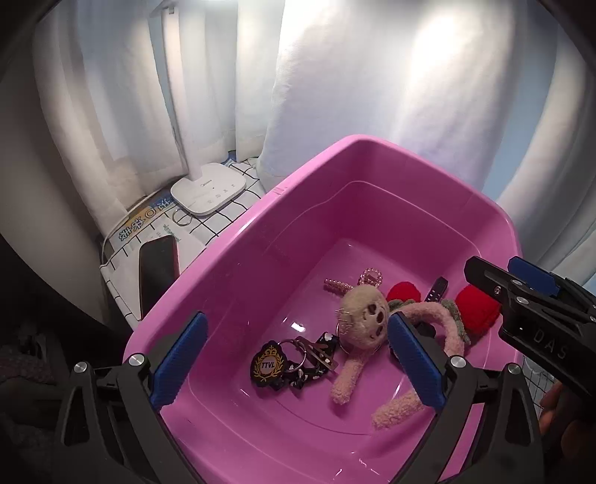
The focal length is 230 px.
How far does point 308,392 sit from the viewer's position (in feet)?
0.806

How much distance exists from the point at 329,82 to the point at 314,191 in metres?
0.172

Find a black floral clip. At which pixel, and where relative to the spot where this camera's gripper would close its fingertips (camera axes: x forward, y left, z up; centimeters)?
(320,350), offset (13.5, -3.0, -9.0)

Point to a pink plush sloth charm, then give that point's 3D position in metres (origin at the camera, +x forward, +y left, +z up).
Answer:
(363,320), at (0.229, -0.070, -0.075)

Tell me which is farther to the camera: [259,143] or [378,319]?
[259,143]

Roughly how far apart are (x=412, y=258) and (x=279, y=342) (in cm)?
23.5

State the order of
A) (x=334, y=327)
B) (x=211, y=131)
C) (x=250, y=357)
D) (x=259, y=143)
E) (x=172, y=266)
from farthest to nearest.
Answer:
1. (x=259, y=143)
2. (x=211, y=131)
3. (x=172, y=266)
4. (x=334, y=327)
5. (x=250, y=357)

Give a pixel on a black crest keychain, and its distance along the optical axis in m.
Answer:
(269, 367), 0.254 m

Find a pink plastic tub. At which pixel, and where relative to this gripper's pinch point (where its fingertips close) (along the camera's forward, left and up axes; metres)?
(238, 238), offset (0.022, 0.039, 0.042)

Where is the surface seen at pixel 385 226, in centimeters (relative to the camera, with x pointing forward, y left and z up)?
(32.6, -13.2, 3.5)

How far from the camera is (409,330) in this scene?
91 mm

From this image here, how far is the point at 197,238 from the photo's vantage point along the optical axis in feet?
1.246

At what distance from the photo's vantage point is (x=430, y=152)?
240mm

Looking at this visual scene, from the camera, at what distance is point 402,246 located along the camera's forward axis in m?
0.328

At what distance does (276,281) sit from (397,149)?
0.705 feet

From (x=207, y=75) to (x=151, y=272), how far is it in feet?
1.272

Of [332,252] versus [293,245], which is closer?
[293,245]

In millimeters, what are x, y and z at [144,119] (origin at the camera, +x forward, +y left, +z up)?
(294, 274, 234)

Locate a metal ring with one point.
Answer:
[181, 217]

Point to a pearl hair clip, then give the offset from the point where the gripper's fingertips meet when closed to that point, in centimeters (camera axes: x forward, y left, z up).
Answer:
[371,278], offset (18.3, -10.5, -0.6)

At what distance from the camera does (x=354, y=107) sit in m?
0.291

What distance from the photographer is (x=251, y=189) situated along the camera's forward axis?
0.454 m

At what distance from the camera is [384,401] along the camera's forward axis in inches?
9.32
